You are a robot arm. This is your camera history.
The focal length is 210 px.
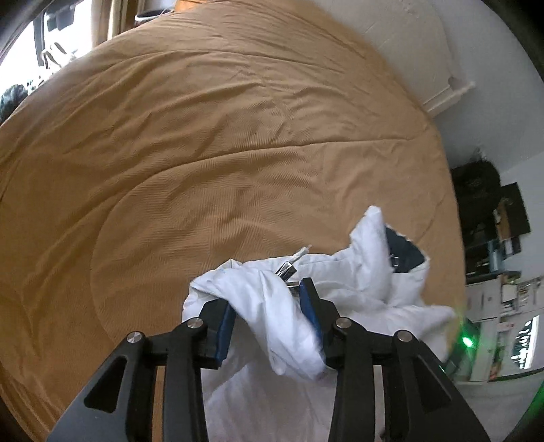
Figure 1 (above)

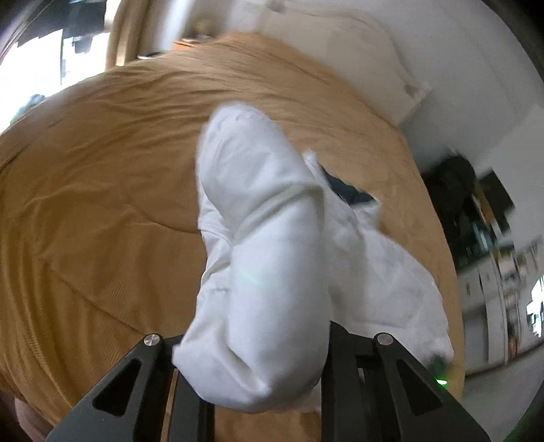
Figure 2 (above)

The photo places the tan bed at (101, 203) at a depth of 0.229 metres.
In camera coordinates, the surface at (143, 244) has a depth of 0.235 metres.
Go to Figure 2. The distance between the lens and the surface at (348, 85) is 1.261 metres.
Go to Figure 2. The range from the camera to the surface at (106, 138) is 0.281 metres.
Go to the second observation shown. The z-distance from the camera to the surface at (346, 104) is 1.120 metres.
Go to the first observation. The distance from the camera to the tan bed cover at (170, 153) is 0.246 metres.
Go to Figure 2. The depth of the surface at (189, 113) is 0.417 metres.
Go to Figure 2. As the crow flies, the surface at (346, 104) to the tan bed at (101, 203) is 1.387 metres.
